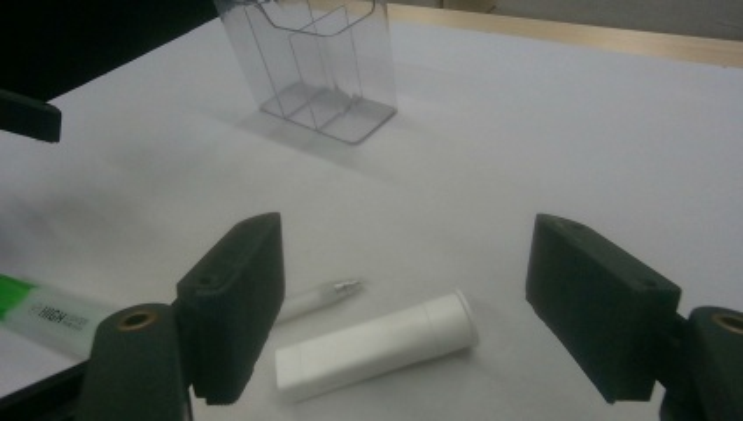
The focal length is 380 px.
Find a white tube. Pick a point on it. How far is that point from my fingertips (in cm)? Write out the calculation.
Where the fingertips would meet: pixel (401, 232), depth ≈ 11.2 cm
White tube: pixel (377, 346), depth ≈ 16.3 cm
Ahead = object depth - fingertip depth = 16.3 - 11.2 = 5.1 cm
Right of the fingertips ≈ -0.6 cm
Down from the fingertips ≈ 5.2 cm
Straight-line distance = sqrt(ahead^2 + right^2 + down^2) = sqrt(5.1^2 + (-0.6)^2 + 5.2^2) = 7.3 cm
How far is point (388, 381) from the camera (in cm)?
17.4
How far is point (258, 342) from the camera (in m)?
0.08
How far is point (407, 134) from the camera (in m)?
0.30
